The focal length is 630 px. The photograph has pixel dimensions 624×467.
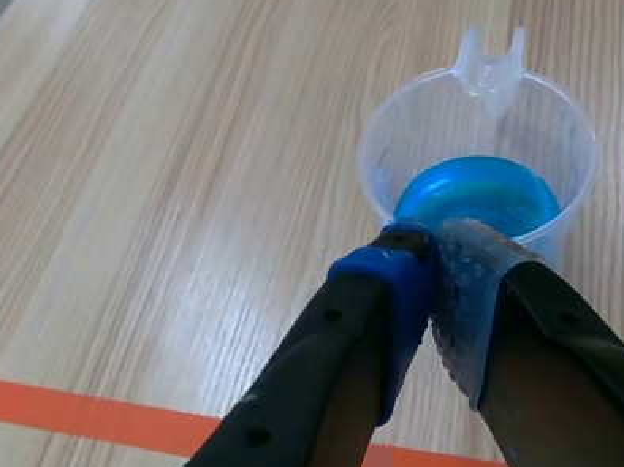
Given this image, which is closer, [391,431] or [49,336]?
[391,431]

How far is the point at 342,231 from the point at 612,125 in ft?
0.534

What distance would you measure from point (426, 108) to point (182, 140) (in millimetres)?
186

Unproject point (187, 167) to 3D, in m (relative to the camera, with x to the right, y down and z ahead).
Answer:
(-0.075, -0.040, 0.392)

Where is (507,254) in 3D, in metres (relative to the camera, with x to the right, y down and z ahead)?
(0.030, 0.003, 0.094)

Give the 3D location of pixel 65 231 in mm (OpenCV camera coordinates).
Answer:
(-145, -1, 384)

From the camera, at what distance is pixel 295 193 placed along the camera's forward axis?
0.361 meters

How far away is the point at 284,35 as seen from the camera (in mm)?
441

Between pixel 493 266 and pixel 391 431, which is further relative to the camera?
pixel 391 431

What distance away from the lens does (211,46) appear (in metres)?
0.451

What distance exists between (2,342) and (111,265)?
69 millimetres

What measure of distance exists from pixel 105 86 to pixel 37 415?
0.234m

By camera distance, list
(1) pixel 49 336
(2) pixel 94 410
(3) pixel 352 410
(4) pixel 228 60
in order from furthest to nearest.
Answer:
(4) pixel 228 60 > (1) pixel 49 336 > (2) pixel 94 410 > (3) pixel 352 410

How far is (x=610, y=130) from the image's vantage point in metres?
0.335

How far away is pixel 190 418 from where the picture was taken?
0.981ft

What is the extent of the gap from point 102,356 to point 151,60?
0.225 metres

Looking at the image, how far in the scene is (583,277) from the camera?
11.48 inches

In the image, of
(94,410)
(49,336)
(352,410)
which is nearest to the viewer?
(352,410)

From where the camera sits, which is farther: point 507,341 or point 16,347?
point 16,347

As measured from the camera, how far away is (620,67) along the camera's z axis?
0.359 meters

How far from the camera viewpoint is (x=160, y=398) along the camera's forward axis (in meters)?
0.310

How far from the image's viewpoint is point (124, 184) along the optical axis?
39.5cm

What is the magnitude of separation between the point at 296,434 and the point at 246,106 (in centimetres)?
36.6
